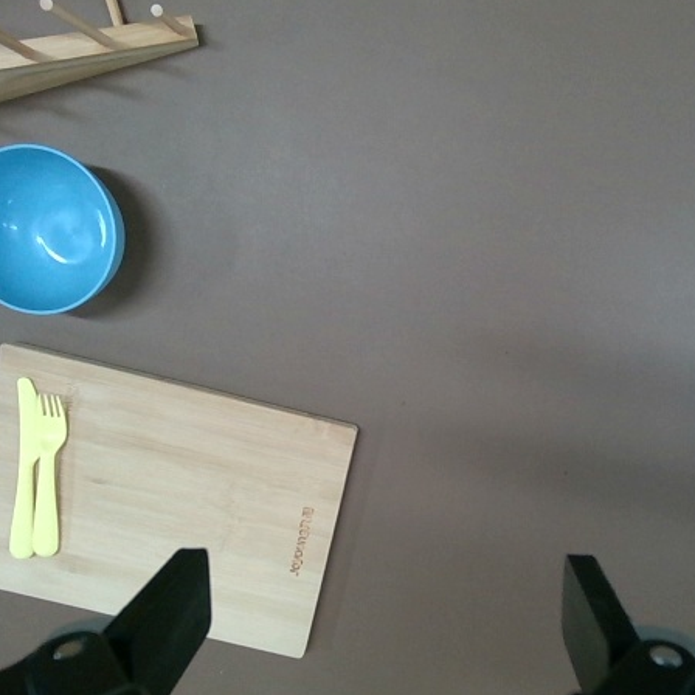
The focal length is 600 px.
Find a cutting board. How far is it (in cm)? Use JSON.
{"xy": [169, 466], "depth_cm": 54.7}
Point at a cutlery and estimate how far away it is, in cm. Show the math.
Location: (53, 430)
Endpoints: (46, 556), (53, 396)
Size in pixels = √((53 - 46)² + (556 - 396)²) = 160 px
Physical size ≈ 15.2 cm
Distance from the camera = focal length × physical size / size in pixels = 600 × 15.2 / 160 = 57.0 cm
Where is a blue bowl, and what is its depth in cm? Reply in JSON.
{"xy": [36, 221], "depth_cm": 51.0}
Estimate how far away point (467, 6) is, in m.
0.504
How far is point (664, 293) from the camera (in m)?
0.541
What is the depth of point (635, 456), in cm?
56.2
